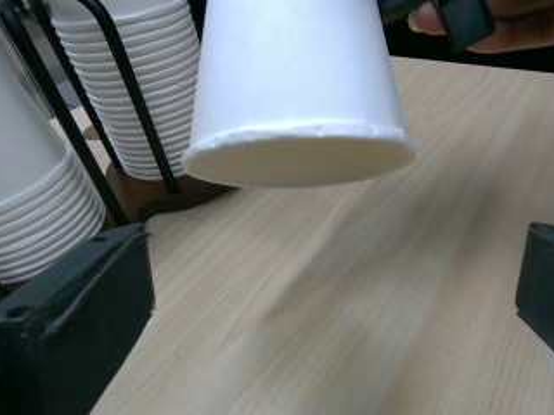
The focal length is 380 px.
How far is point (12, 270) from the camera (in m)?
0.183
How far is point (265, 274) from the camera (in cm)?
19.5
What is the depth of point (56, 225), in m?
0.187
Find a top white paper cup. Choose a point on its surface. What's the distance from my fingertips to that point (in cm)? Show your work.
Where the fingertips would meet: pixel (337, 233), depth ≈ 11.4 cm
Top white paper cup: pixel (298, 123), depth ≈ 9.5 cm
Forward = object depth - fingertip depth = 9.5 - 11.4 = -1.9 cm
Right of the fingertips ≈ -1.1 cm
Down from the fingertips ≈ -2.9 cm
Distance = sqrt(forward^2 + right^2 + down^2) = sqrt((-1.9)^2 + (-1.1)^2 + (-2.9)^2) = 3.6 cm
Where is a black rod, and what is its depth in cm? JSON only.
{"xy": [111, 203], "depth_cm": 20.6}
